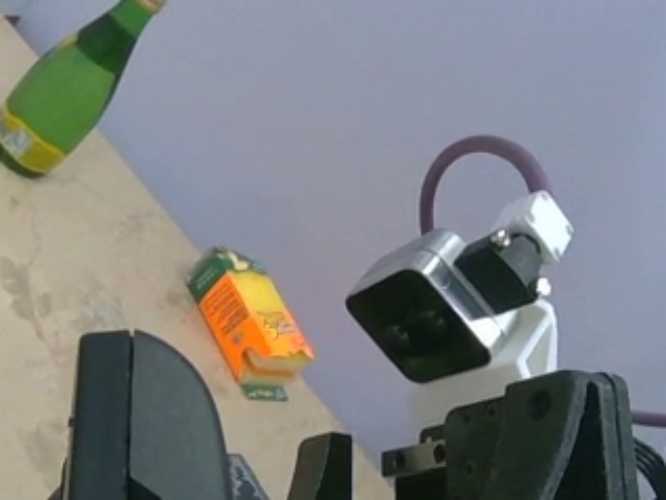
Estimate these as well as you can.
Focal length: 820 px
further back: the surface at 95,189 or the surface at 267,484: the surface at 95,189
the surface at 298,348 minus the surface at 103,65 depth: 102 millimeters
distance the surface at 352,185 to the surface at 267,484: 319 millimeters
measured depth of the surface at 352,185: 830 millimeters
